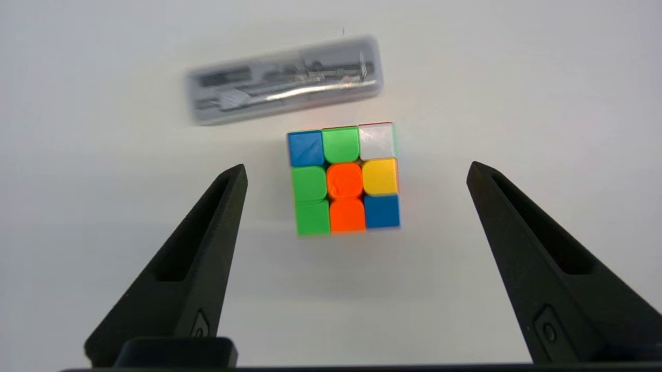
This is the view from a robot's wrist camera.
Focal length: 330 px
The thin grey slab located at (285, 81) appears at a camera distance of 216 mm.
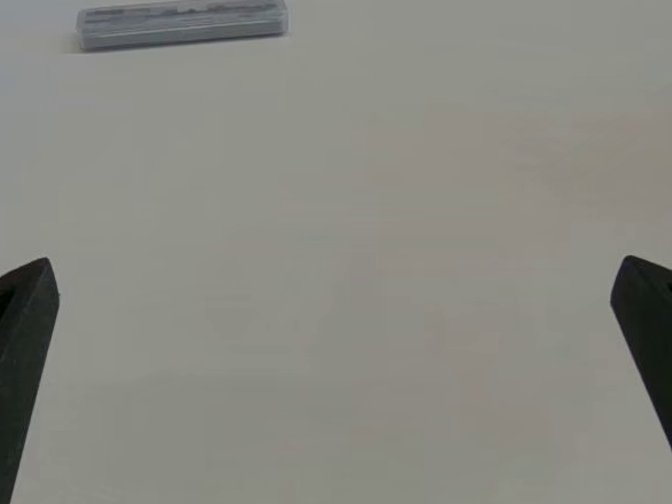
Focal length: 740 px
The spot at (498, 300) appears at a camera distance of 270 mm.
